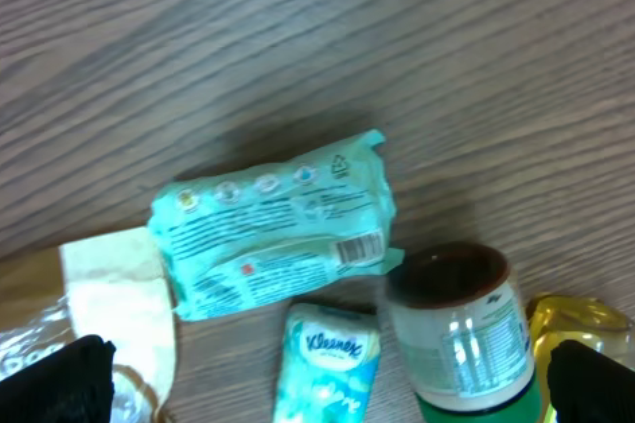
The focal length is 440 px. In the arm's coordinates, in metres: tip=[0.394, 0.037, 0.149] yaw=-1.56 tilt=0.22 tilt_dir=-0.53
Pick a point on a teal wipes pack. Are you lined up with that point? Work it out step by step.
Teal wipes pack: pixel (272, 229)
Where the gripper would land: (314, 209)
Offset right in the picture ≈ -0.021 m
Offset up in the picture ≈ -0.010 m
Picture right, in the arm's axes = (cos(yaw), sin(yaw)) = (cos(-1.56), sin(-1.56)) = (0.011, -1.000)
Picture up, in the arm's axes = (-sin(yaw), cos(yaw)) = (1.000, 0.011)
Move = offset right × picture right + offset up × picture up = -0.021 × (0.011, -1.000) + (-0.010) × (1.000, 0.011) = (-0.010, 0.021) m
Goal = tip + move = (0.394, 0.037) + (-0.010, 0.021) = (0.384, 0.058) m
Length of the move = √((-0.010)² + 0.021²) = 0.023 m
Lined up (within 0.02 m)? 0.023 ≥ 0.02, so no
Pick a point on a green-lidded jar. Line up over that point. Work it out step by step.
Green-lidded jar: pixel (458, 317)
Where the gripper would land: (314, 209)
Offset right in the picture ≈ 0.062 m
Offset up in the picture ≈ -0.040 m
Picture right, in the arm's axes = (cos(yaw), sin(yaw)) = (cos(-1.56), sin(-1.56)) = (0.011, -1.000)
Picture up, in the arm's axes = (-sin(yaw), cos(yaw)) = (1.000, 0.011)
Move = offset right × picture right + offset up × picture up = 0.062 × (0.011, -1.000) + (-0.040) × (1.000, 0.011) = (-0.039, -0.062) m
Goal = tip + move = (0.394, 0.037) + (-0.039, -0.062) = (0.355, -0.025) m
Length of the move = √((-0.039)² + (-0.062)²) = 0.073 m
Lined up before the move (within 0.02 m)? 0.073 ≥ 0.02, so no
